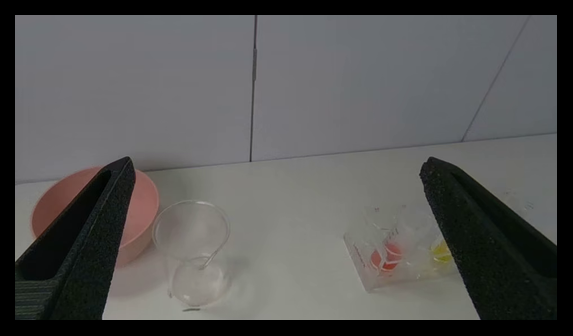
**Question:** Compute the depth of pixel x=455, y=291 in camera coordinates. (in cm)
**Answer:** approximately 47.2 centimetres

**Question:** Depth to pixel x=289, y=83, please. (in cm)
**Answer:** approximately 53.4 centimetres

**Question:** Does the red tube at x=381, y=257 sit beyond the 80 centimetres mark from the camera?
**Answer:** no

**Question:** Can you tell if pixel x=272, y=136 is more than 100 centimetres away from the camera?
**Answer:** no

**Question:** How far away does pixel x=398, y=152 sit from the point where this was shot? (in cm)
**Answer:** approximately 66.7 centimetres

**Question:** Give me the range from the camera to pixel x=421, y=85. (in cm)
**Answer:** approximately 59.7 centimetres

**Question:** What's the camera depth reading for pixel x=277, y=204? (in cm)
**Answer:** approximately 55.3 centimetres

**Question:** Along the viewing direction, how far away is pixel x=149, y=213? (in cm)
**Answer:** approximately 45.5 centimetres

